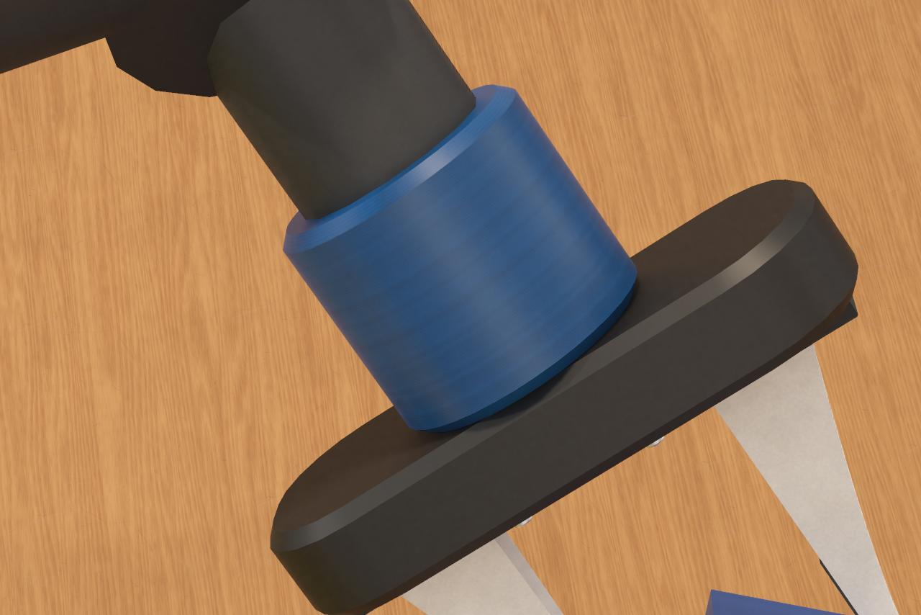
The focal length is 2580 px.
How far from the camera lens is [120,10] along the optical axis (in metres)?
0.52

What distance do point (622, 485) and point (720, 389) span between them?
1.26 metres

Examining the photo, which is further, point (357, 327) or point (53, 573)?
point (53, 573)

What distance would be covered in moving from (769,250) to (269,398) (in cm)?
128.2

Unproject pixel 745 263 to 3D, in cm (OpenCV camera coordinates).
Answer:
(5.9, -0.9, 53.7)

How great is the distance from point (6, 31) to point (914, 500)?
1393mm

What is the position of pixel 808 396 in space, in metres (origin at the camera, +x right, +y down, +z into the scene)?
(0.076, 0.020, 0.566)

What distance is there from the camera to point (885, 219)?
76.81 inches

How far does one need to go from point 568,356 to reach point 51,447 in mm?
1257

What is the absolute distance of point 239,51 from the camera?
535 millimetres

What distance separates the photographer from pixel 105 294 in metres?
1.83

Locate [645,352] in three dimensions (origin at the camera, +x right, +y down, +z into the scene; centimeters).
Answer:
(3.9, 0.9, 54.0)

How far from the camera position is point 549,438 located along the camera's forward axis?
0.55m

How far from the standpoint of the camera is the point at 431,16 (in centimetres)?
201.2

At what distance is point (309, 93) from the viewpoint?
0.54m

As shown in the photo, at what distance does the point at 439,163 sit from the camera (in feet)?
1.75

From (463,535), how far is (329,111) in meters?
0.10

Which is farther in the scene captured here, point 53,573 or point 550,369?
point 53,573

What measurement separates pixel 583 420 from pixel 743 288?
0.04 m

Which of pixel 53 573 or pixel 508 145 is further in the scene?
pixel 53 573

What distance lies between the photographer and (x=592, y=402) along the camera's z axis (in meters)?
0.54
